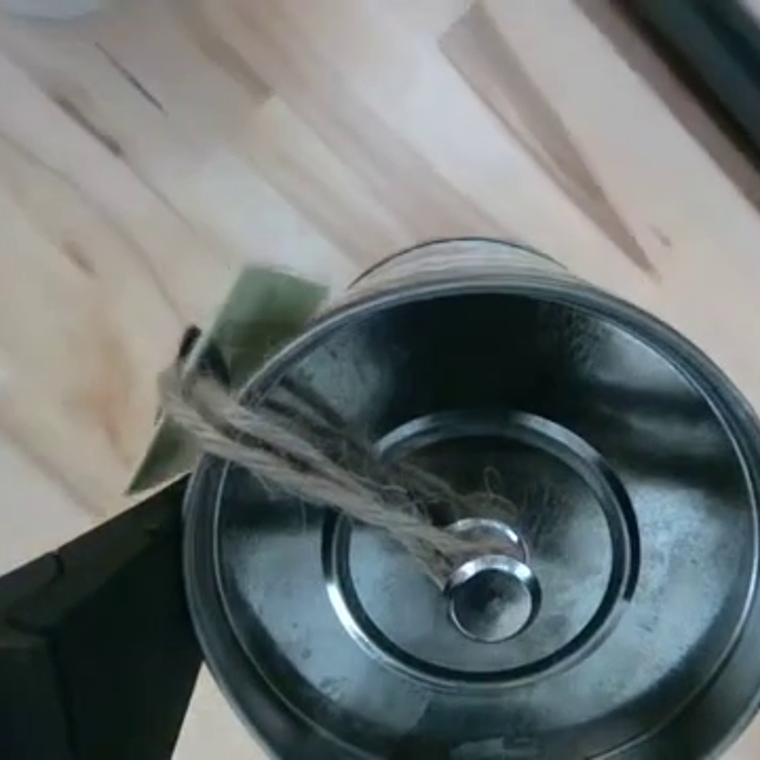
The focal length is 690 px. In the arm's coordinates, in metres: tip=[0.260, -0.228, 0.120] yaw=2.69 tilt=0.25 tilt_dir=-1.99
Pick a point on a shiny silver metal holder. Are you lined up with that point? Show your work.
Shiny silver metal holder: at (486, 526)
Where the gripper would land: (463, 499)
Offset right in the picture ≈ 0.002 m
Offset up in the picture ≈ 0.003 m
Picture right, in the arm's axes = (cos(yaw), sin(yaw)) = (cos(2.69), sin(2.69)) = (-0.900, 0.436)
Picture up, in the arm's axes = (-sin(yaw), cos(yaw)) = (-0.436, -0.900)
Move = offset right · picture right + offset up · picture up = 0.002 · (-0.900, 0.436) + 0.003 · (-0.436, -0.900) = (-0.003, -0.002) m
Goal = tip + move = (0.260, -0.228) + (-0.003, -0.002) = (0.257, -0.230) m
Length of the move = √((-0.003)² + (-0.002)²) = 0.004 m
Lined up (within 0.02 m)? 0.004 < 0.02, so yes
